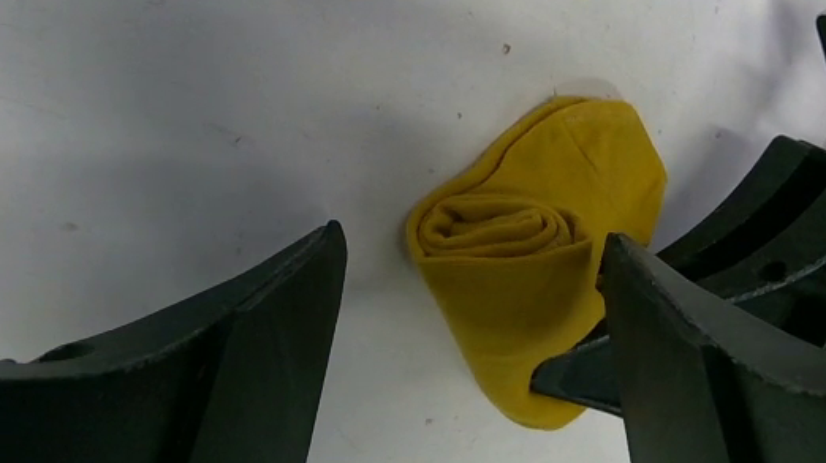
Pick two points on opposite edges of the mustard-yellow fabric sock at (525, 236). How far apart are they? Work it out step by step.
Real size: about 8.8 cm
Endpoints: (472, 370), (581, 99)
Apparent size = sqrt((581 - 472)^2 + (370 - 99)^2) = 292 px
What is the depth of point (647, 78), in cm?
21.6
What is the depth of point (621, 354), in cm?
12.8
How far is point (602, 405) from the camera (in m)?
0.195
